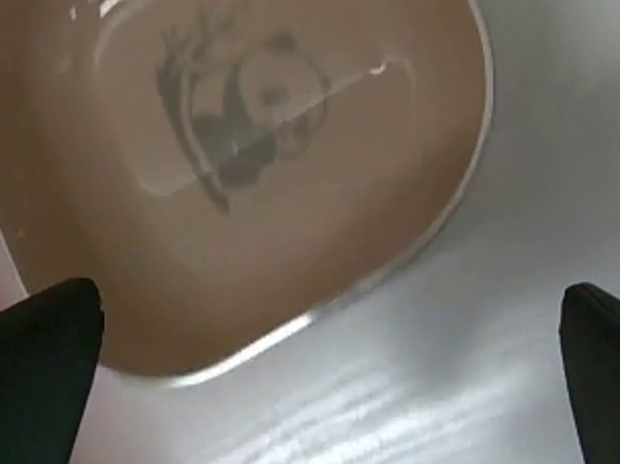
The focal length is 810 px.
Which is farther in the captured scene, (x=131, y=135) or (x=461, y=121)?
(x=131, y=135)

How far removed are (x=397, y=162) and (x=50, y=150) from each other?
0.350 feet

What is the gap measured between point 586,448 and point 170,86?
16.4 cm

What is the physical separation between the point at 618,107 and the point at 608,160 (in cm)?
1.3

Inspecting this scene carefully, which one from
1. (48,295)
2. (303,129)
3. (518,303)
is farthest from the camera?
(303,129)

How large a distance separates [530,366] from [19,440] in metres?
0.129

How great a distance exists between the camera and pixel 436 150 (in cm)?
21.0

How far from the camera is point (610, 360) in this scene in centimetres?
11.9

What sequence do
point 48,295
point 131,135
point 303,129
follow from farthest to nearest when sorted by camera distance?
point 131,135, point 303,129, point 48,295

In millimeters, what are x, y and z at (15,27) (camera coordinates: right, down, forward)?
(-89, -62, 244)

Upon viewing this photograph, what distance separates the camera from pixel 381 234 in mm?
219

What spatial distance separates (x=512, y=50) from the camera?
20.5cm

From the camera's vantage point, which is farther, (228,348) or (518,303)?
(228,348)

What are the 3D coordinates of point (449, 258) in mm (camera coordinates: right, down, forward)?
(37, 7, 212)

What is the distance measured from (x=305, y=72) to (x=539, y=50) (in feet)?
0.214

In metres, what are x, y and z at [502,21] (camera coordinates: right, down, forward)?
(0.050, -0.055, 0.206)

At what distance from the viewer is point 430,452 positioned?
0.702ft

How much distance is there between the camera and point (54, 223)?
241mm

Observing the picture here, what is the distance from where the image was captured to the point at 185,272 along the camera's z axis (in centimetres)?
24.3

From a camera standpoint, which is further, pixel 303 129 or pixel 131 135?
pixel 131 135

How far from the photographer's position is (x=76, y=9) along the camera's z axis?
0.250 metres

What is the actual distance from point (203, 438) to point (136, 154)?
8.8cm

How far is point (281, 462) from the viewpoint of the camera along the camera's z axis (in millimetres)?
233
